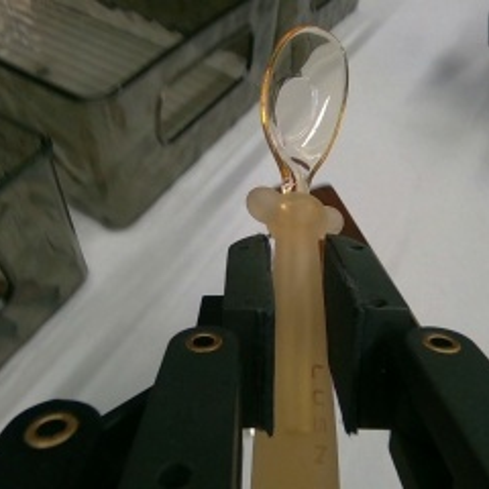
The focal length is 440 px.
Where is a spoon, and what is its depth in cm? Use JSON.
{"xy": [302, 94], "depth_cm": 12.7}
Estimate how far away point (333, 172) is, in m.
0.26
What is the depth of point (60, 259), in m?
0.17
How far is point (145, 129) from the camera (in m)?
0.19
